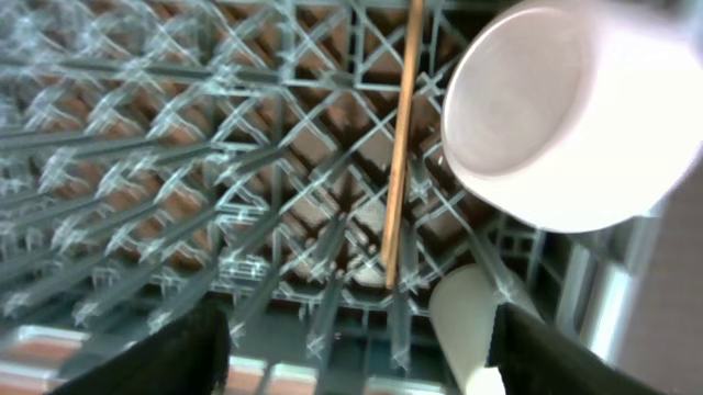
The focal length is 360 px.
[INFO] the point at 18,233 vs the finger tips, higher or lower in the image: higher
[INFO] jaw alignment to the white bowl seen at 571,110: 9 centimetres right, 4 centimetres up
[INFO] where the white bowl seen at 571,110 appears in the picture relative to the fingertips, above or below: above
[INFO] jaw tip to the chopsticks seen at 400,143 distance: 16 centimetres
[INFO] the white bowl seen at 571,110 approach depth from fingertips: 7 centimetres
